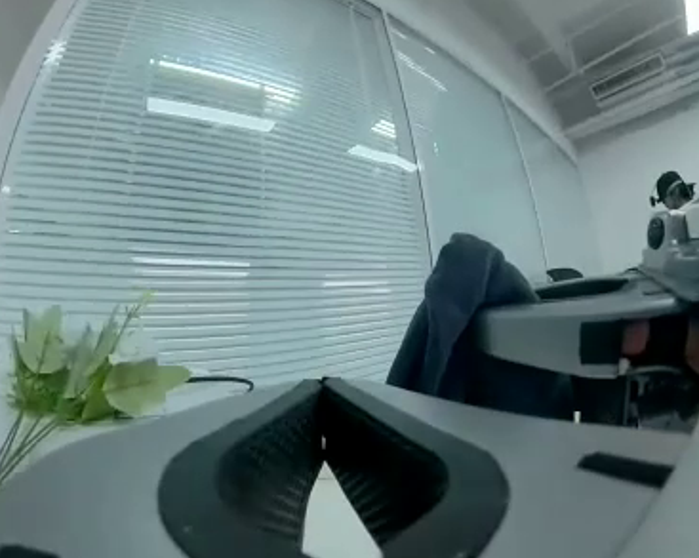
Determine whether the point at [303, 189] is positioned at a distance of less than 1 m from the camera. Return a boolean.
Answer:
true
what depth is the point at [528, 77] at
In meters, please. Leave out the unit.
Answer:
2.29
Looking from the camera, how much further away is the point at [557, 130] than the point at [509, 151] (meters)? Leave out the unit.
Answer:
0.99
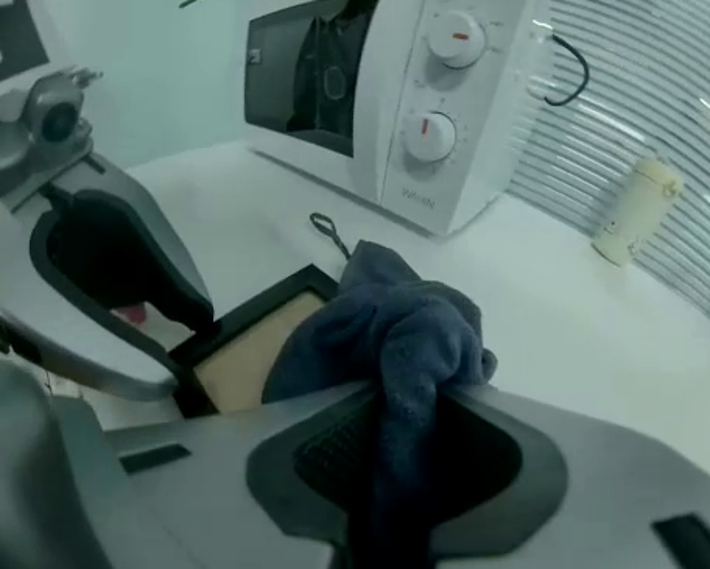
Determine whether the point at [318, 354] is positioned at a distance of less than 0.07 m from the camera. Return a boolean.
Answer:
false
what depth is the point at [611, 398] at
In meters, please. Leave out the unit.
Answer:
0.10
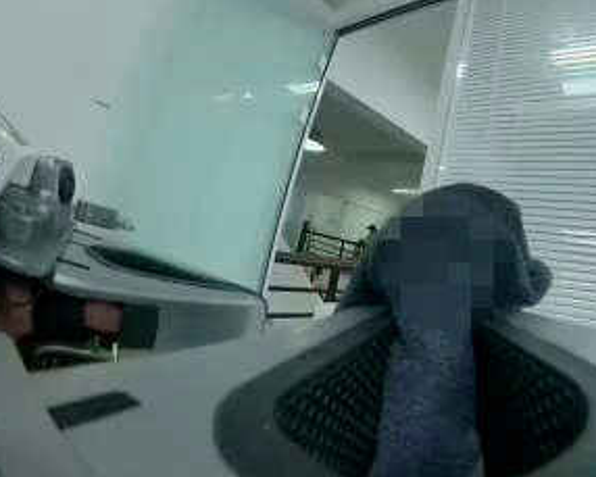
Determine whether the point at [367, 319] is positioned at a distance of less than 0.05 m from the camera. Return a boolean.
Answer:
false
what depth is the point at [355, 353] at
In meters, please. Leave out the unit.
Answer:
0.09
